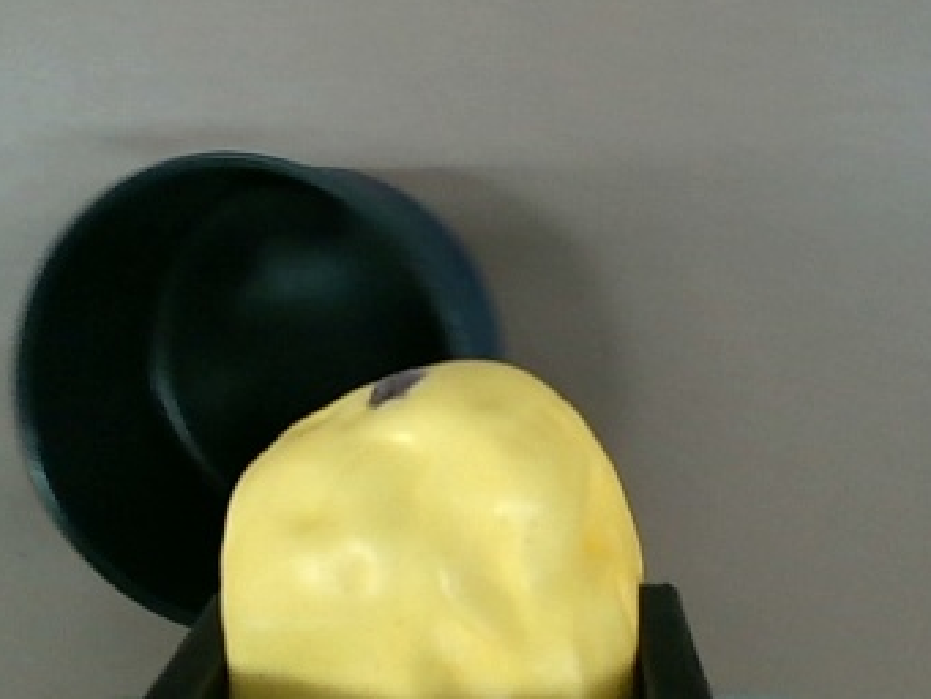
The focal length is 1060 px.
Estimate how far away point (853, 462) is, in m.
0.405
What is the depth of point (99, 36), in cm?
45.6
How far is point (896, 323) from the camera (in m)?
0.398
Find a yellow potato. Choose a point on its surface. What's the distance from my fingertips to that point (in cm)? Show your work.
Where the fingertips would meet: pixel (444, 634), depth ≈ 16.4 cm
Yellow potato: pixel (432, 552), depth ≈ 12.5 cm
Forward = object depth − fingertip depth = 12.5 − 16.4 = -3.9 cm
Right of the fingertips ≈ 0.1 cm
Down from the fingertips ≈ -2.4 cm
Straight-line distance = √(forward² + right² + down²) = √((-3.9)² + 0.1² + (-2.4)²) = 4.6 cm
